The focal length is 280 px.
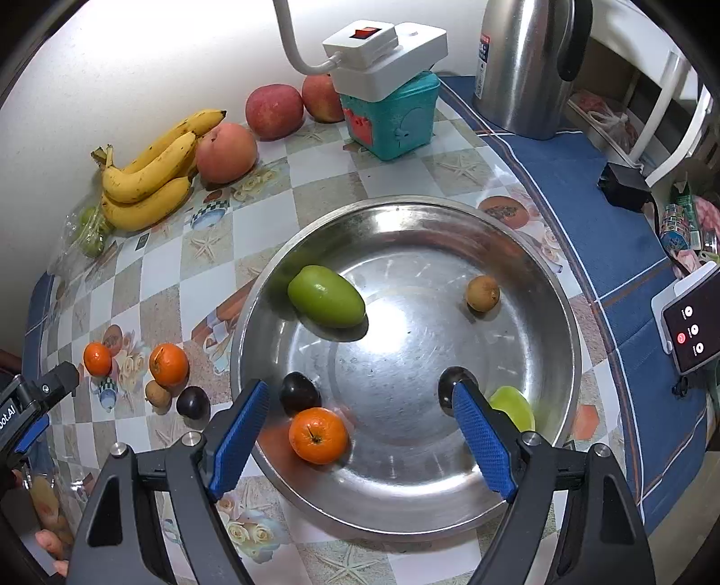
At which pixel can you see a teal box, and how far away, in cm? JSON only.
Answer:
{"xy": [396, 117], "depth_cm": 19.7}

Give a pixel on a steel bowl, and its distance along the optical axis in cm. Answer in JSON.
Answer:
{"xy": [531, 269], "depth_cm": 16.9}

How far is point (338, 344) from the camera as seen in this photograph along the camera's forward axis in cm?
19.8

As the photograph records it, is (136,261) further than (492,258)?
Yes

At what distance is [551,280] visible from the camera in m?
0.158

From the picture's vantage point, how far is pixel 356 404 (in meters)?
0.183

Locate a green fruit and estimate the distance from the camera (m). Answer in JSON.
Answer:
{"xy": [326, 296], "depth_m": 0.178}

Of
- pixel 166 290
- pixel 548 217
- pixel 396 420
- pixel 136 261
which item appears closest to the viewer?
pixel 396 420

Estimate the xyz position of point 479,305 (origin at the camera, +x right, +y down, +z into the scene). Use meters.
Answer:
(0.084, -0.003, 0.178)

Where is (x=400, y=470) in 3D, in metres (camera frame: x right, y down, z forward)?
(0.028, 0.110, 0.164)

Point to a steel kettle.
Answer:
(522,59)

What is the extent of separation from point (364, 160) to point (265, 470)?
0.283 metres

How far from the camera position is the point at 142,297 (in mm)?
237

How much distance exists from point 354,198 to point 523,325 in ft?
0.588

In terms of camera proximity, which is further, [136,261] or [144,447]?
[136,261]

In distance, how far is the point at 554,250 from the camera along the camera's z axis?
19.6 centimetres

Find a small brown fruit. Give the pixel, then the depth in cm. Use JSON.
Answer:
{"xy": [483, 293], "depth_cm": 17.5}

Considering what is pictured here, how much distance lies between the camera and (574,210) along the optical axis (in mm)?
209

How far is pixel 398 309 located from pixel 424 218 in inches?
2.83

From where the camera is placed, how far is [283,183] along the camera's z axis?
0.840 feet

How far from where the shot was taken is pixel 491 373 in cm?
17.7

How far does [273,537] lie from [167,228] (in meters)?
0.339
